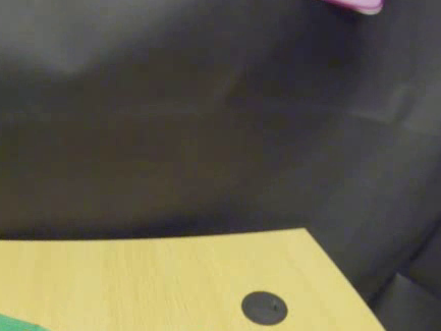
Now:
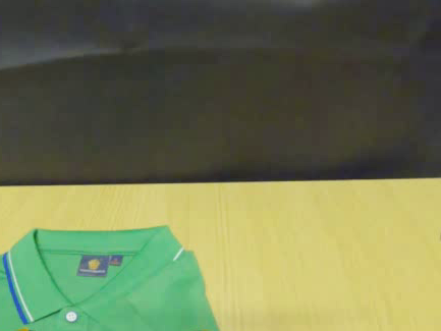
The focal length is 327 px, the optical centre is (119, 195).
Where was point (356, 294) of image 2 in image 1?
out of view
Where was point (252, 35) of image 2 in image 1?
[21, 104]
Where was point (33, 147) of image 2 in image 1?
out of view
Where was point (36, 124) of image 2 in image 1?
out of view
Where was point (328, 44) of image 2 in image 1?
[103, 106]
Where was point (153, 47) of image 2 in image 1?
out of view
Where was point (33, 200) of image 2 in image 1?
out of view
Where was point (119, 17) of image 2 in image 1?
out of view
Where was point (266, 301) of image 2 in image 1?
out of view
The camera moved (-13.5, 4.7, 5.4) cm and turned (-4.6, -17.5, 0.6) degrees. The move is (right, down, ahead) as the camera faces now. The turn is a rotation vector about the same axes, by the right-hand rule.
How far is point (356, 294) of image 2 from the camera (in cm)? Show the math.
Same point in image 1: out of view, so can't triangulate
Depth by eye ≈ 21.1 cm
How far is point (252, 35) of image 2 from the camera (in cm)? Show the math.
Same point in image 1: (21, 104)
Lens distortion: too large to triangulate
Depth by eye ≈ 26.7 cm
